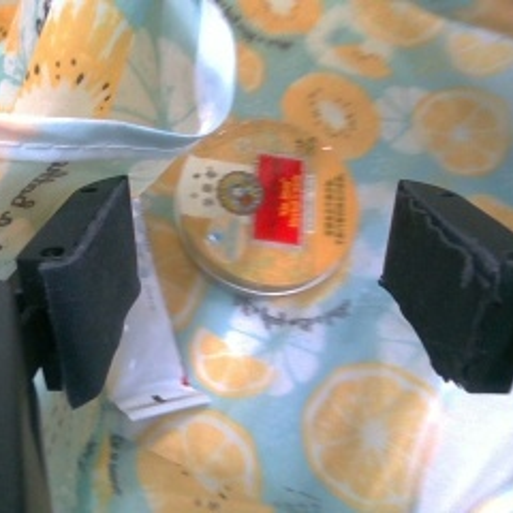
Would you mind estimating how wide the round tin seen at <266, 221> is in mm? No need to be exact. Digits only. 71
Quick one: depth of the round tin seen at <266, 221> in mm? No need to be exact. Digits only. 173
